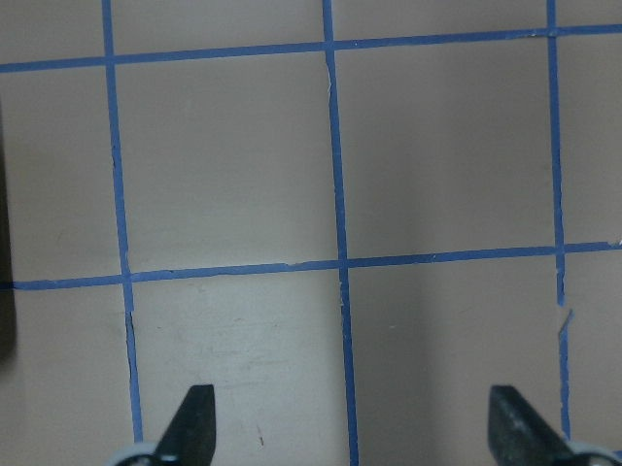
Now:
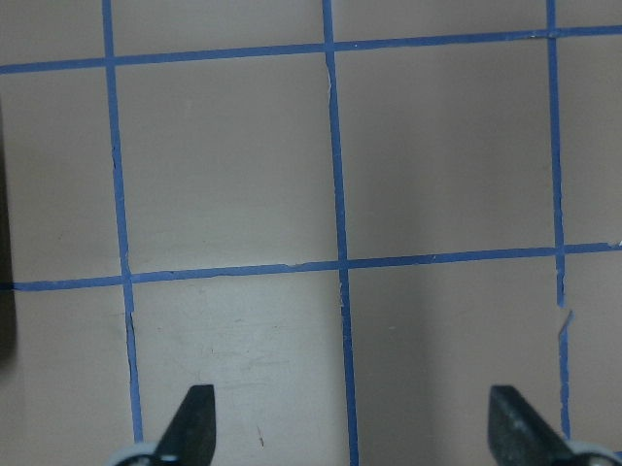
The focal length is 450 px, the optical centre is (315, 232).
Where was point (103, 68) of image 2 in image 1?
[103, 67]
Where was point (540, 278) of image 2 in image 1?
[540, 277]
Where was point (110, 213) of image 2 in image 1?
[110, 212]
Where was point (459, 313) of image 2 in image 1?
[459, 312]
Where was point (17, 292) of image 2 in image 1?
[16, 291]
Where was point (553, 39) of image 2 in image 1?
[553, 38]
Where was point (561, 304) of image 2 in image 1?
[561, 303]
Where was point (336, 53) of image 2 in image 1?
[336, 52]
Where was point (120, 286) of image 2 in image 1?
[120, 285]
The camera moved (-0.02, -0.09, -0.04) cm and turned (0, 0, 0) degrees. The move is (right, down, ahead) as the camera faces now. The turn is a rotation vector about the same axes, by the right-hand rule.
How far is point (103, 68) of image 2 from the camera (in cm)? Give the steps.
Same point in image 1: (103, 67)
Lens distortion: small
Without the rotation = (103, 67) rotated by (0, 0, 0) degrees = (103, 67)
Parallax in y = 67 − 68 = -1 px, too small to triangulate
Depth by eye ≈ 49.4 cm
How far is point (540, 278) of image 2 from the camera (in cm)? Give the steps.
Same point in image 1: (540, 277)
Lens distortion: small
Without the rotation = (540, 277) rotated by (0, 0, 0) degrees = (540, 277)
Parallax in y = 277 − 278 = -1 px, too small to triangulate
Depth by eye ≈ 50.2 cm
